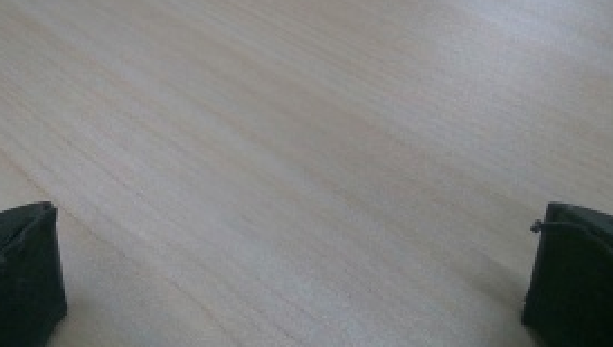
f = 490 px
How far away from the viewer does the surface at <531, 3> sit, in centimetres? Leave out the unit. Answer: 16
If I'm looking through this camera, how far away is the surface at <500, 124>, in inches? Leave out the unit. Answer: 5
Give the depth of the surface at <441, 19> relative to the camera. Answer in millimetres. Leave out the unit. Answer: 152
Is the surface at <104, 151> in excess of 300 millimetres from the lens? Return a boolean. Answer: False
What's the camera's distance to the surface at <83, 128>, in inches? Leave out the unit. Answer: 5
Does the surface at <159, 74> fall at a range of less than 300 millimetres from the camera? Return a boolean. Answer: True
